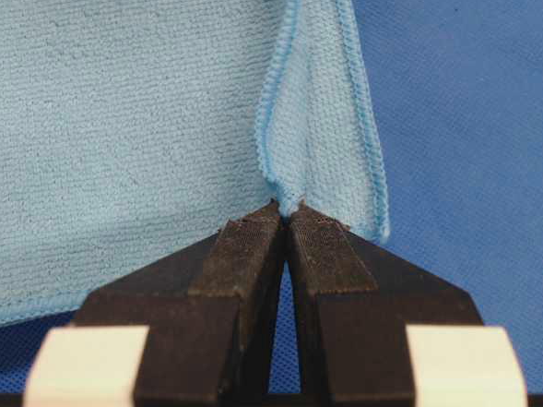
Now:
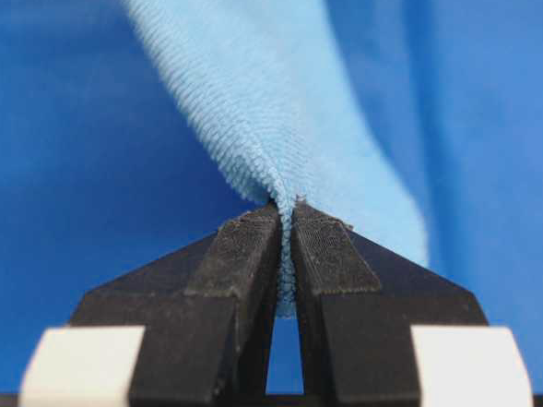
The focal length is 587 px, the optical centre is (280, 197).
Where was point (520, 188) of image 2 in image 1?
[441, 119]
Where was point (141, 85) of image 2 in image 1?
out of view
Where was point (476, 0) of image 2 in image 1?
out of view
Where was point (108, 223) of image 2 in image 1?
out of view
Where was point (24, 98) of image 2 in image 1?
out of view
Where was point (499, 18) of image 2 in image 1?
out of view
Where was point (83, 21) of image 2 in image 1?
out of view
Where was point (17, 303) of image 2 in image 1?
out of view
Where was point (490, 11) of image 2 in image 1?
out of view
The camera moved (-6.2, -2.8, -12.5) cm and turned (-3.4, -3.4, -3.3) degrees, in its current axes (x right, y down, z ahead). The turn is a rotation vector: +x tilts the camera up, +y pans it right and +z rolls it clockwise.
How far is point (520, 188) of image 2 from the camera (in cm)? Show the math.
Match in image 1: (441, 119)
Lens distortion: small
Without the rotation = (441, 119) rotated by (3.4, 3.4, 3.3) degrees = (486, 92)
Parallax in y = 92 - 188 = -96 px
Pixels from centre = 92 - 197 = -105 px
Depth = (focal length · move down - pixels from centre · move ahead) / parallax = (587 · (-2.8) - (-105) · (-12.5)) / (-96) = (-1643.6 - 1312.5) / (-96) = -2956.1 / (-96) = 30.8 cm
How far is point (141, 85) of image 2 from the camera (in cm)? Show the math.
Match in image 1: out of view, so can't triangulate
Depth ≈ 32.1 cm
